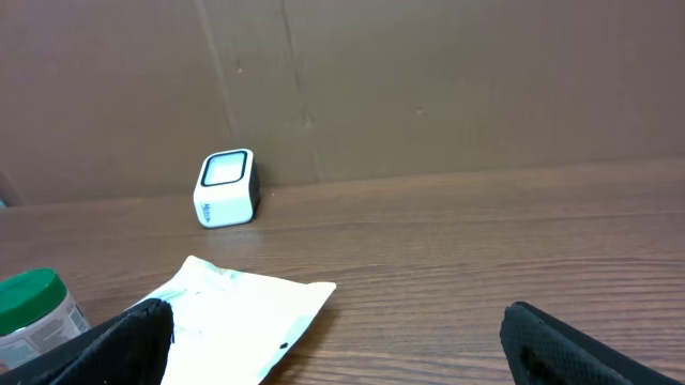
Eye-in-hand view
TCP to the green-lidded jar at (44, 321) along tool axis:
16.6 cm.
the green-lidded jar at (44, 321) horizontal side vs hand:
Left.
